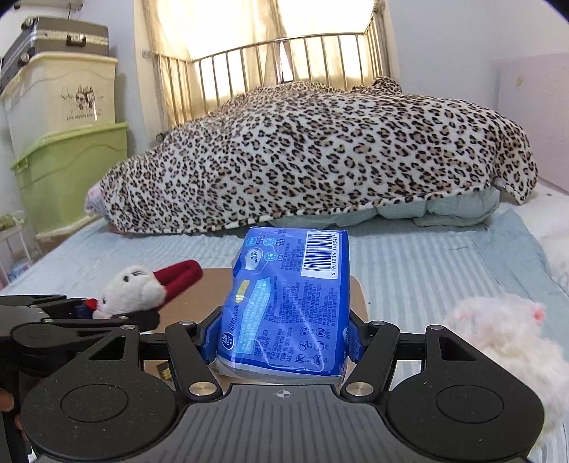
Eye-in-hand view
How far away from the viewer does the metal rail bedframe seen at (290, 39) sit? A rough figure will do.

Roughly 1458 mm.

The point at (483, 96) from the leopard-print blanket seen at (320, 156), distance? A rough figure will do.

Roughly 1083 mm.

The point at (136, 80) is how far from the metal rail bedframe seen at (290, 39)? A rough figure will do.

Roughly 1087 mm.

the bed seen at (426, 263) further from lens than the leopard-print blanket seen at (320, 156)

No.

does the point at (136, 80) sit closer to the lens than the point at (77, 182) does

No.

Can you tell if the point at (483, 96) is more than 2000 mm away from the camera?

No.

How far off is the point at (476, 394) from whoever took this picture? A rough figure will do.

Roughly 46 mm.

